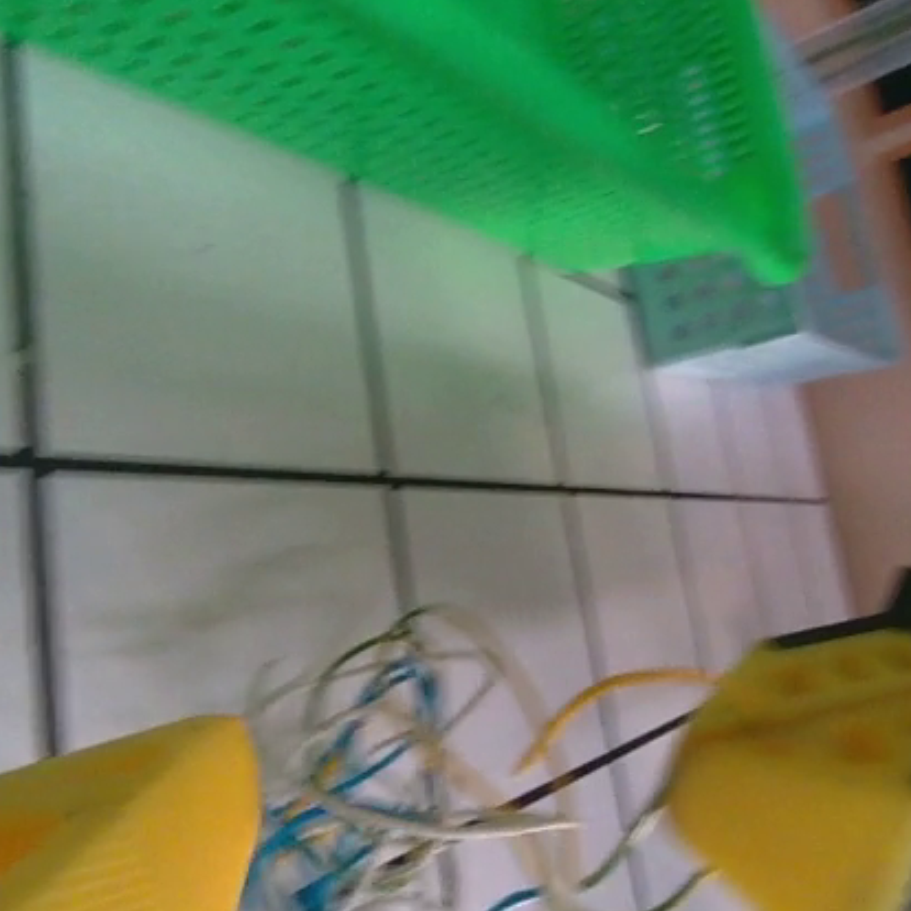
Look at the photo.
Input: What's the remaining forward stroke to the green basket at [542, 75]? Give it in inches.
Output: 5 in
